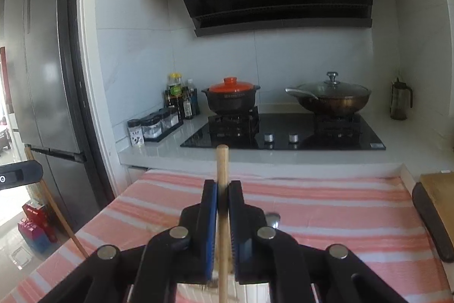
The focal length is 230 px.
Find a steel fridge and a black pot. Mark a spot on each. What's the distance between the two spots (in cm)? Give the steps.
Steel fridge: at (44, 93), depth: about 89.8 cm
Black pot: at (223, 103), depth: about 95.2 cm
Offset across the image: about 87.8 cm
Depth offset = 95.2 - 89.8 = 5.4 cm
Distance = sqrt(offset across the image^2 + depth offset^2) = sqrt(87.8^2 + 5.4^2) = 88.0 cm
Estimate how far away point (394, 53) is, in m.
0.918
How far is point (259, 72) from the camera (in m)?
1.204
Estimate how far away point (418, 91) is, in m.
0.742
